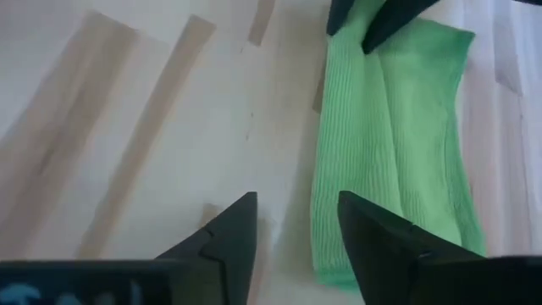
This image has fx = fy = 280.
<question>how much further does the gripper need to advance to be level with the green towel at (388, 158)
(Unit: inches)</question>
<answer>2.7</answer>
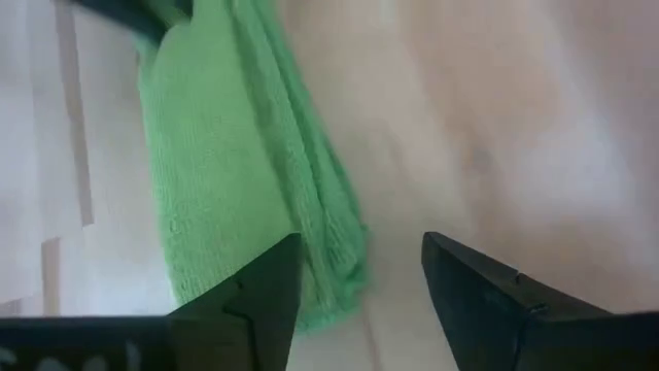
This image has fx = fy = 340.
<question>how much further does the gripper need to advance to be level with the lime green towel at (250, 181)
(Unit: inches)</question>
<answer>1.1</answer>
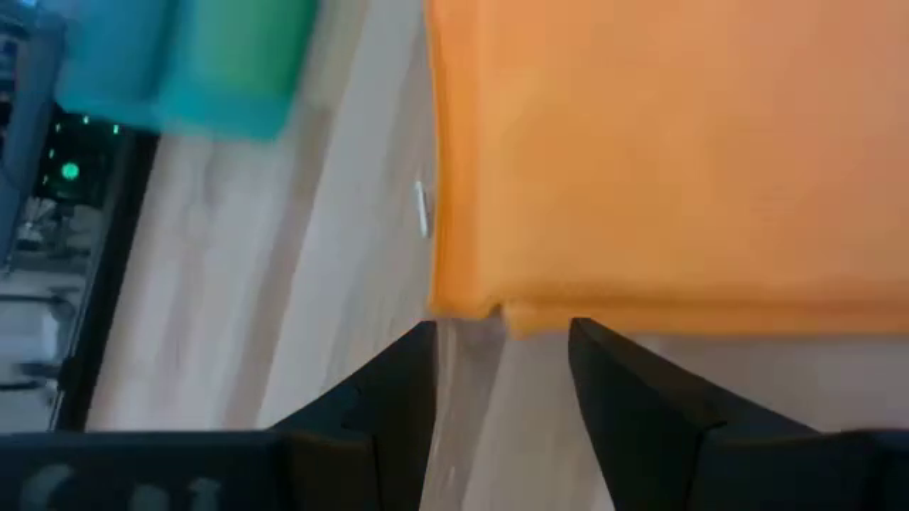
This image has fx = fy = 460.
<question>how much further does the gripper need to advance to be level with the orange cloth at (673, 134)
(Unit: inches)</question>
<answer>1.6</answer>
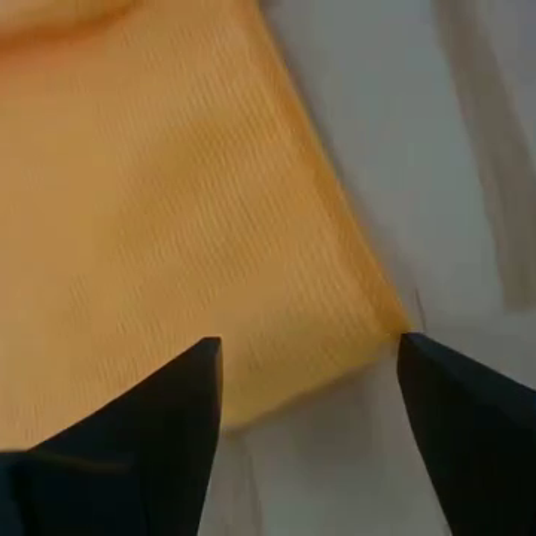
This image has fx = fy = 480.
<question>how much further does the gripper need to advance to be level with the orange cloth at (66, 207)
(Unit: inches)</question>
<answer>2.1</answer>
